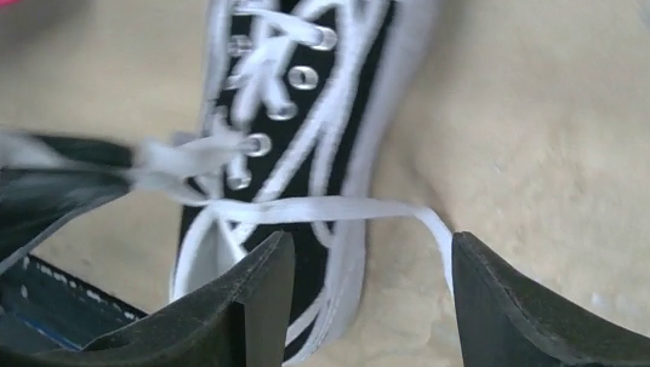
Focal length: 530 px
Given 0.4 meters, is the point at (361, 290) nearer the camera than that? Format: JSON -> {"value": true}
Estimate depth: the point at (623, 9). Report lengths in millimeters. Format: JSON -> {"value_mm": 177}
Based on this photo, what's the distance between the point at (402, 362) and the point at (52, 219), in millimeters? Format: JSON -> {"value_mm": 181}
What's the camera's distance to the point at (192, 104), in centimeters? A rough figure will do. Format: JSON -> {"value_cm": 30}
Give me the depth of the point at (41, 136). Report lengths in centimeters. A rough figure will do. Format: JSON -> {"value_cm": 16}
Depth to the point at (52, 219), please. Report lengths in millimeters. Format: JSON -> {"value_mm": 185}
